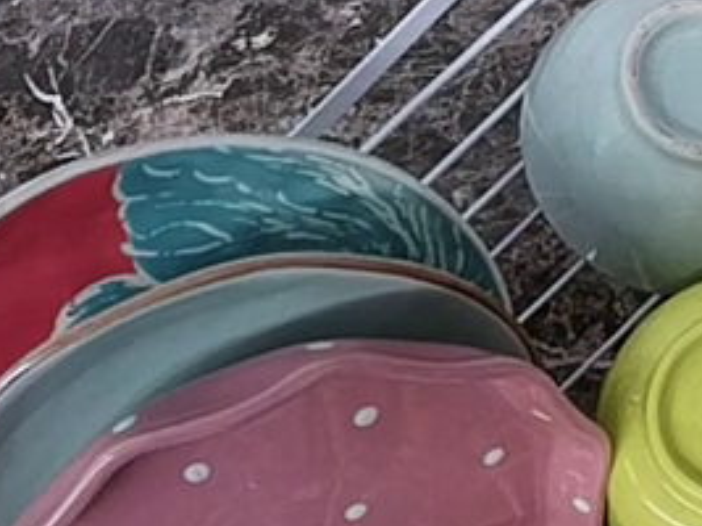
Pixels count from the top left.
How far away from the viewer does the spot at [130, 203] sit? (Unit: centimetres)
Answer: About 20.5 centimetres
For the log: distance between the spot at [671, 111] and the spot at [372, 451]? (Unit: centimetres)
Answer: About 13.8 centimetres
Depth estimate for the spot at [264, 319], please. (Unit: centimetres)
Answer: About 20.2 centimetres
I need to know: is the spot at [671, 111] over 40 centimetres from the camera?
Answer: No
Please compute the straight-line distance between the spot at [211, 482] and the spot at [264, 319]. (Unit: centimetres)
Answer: About 4.0 centimetres
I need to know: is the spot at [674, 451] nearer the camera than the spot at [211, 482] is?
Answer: No
